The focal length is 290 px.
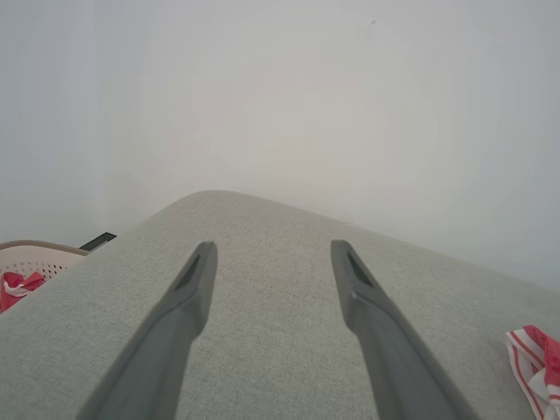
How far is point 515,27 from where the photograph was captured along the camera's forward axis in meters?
0.449

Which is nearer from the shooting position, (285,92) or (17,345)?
(17,345)

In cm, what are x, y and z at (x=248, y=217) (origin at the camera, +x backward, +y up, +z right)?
(-45.5, -1.2, -5.0)

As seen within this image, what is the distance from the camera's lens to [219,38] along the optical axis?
571 mm

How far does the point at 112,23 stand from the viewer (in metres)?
0.613

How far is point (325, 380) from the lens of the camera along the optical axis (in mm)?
242

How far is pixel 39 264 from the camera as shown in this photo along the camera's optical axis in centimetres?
64.7

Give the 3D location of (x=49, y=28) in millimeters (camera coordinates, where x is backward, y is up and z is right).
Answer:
(-555, 375, -475)

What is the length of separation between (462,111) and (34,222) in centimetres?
97.3

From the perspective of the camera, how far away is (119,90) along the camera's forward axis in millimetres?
684

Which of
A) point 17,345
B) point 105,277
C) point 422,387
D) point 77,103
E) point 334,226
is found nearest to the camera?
point 422,387

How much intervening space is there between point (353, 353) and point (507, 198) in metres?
0.528

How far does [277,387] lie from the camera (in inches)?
9.13

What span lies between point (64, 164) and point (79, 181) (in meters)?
0.076

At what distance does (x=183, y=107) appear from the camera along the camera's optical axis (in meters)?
0.657

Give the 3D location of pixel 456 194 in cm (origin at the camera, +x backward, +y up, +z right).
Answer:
(-59.7, 3.2, 36.7)

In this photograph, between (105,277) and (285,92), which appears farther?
(285,92)

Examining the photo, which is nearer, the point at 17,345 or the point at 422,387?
the point at 422,387

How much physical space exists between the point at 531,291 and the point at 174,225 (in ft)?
1.674

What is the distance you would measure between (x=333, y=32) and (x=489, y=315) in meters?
0.509

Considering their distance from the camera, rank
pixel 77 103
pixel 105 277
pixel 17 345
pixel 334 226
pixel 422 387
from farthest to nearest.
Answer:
pixel 77 103 → pixel 334 226 → pixel 105 277 → pixel 17 345 → pixel 422 387

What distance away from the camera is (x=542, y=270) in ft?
2.046

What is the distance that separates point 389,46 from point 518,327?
0.474m
